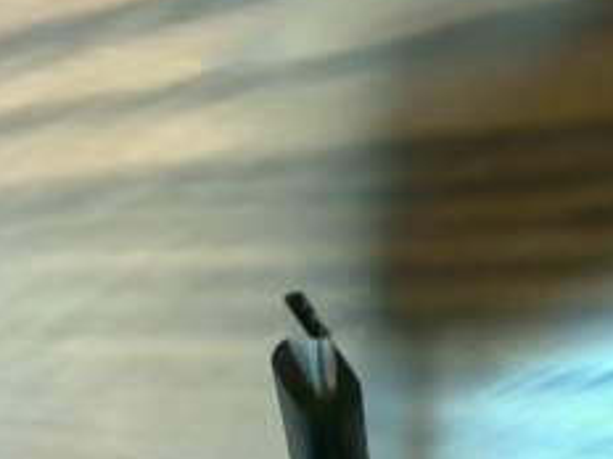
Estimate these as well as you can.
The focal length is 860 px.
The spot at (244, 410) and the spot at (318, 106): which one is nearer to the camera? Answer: The spot at (318, 106).
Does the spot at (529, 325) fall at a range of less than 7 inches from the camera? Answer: Yes.
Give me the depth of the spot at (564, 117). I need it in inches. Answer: 3.3 inches.
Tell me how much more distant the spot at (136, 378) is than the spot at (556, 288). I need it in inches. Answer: 1.3 inches.
